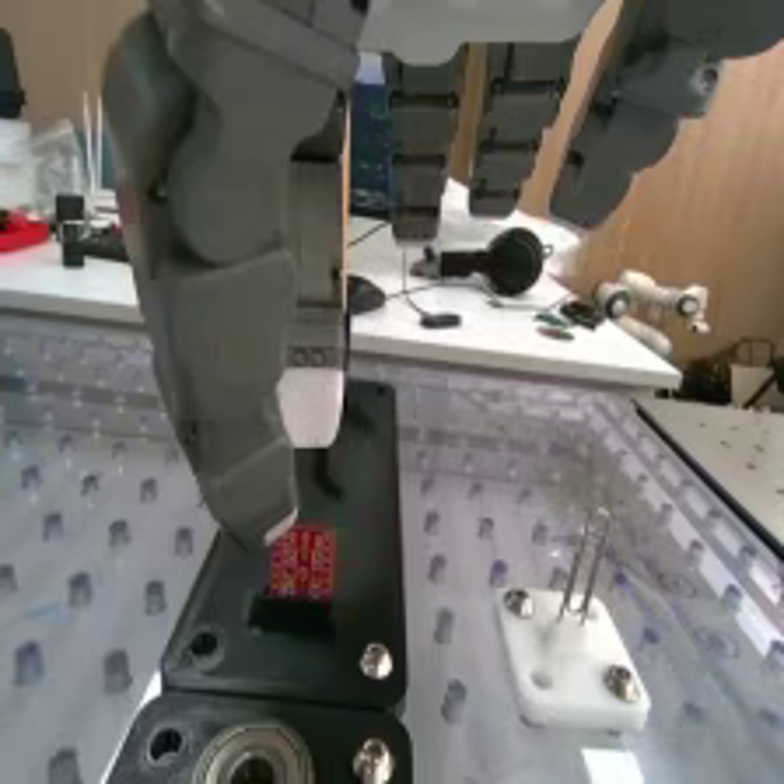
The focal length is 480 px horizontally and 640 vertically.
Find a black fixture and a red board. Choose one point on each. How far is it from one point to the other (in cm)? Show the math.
Black fixture: pixel (358, 603), depth ~ 15.3 cm
Red board: pixel (302, 561), depth ~ 14.4 cm
Offset across the image ~ 2.0 cm
Depth offset = 15.3 - 14.4 = 0.9 cm
Total distance = sqrt(offset across the image**2 + depth offset**2) = sqrt(2.0**2 + 0.9**2) = 2.2 cm
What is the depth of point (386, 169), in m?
0.916
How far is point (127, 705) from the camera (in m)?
0.127
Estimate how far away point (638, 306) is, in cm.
258.0
